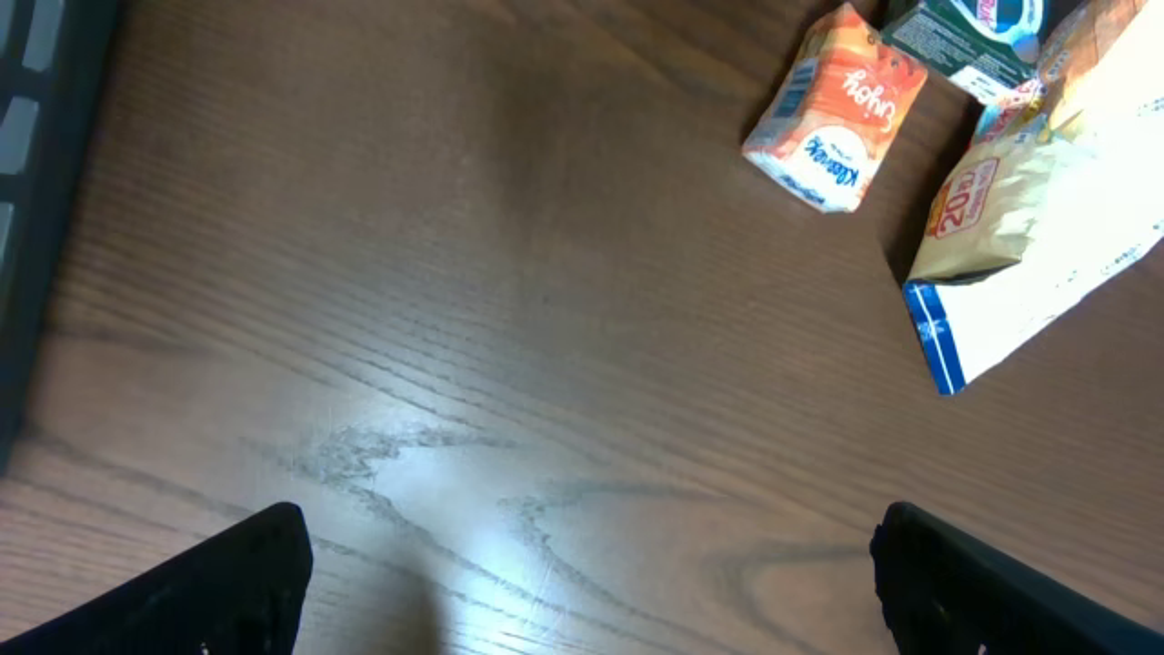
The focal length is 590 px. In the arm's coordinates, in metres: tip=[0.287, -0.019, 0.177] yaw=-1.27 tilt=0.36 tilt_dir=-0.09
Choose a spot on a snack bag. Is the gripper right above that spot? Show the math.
Snack bag: at (819, 142)
Spot straight below the gripper: (526, 353)
Offset right in the picture ≈ 0.120 m
Offset up in the picture ≈ 0.095 m
Picture right, in the arm's axes = (cos(yaw), sin(yaw)) = (cos(-1.27), sin(-1.27)) = (0.296, -0.955)
Picture up, in the arm's axes = (-sin(yaw), cos(yaw)) = (0.955, 0.296)
Move = offset right × picture right + offset up × picture up = 0.120 × (0.296, -0.955) + 0.095 × (0.955, 0.296) = (0.126, -0.086) m
Goal = tip + move = (0.287, -0.019) + (0.126, -0.086) = (0.413, -0.105) m
Distance to move = √(0.126² + (-0.086)²) = 0.153 m
Lined up (within 0.02 m)? 0.153 ≥ 0.02, so no
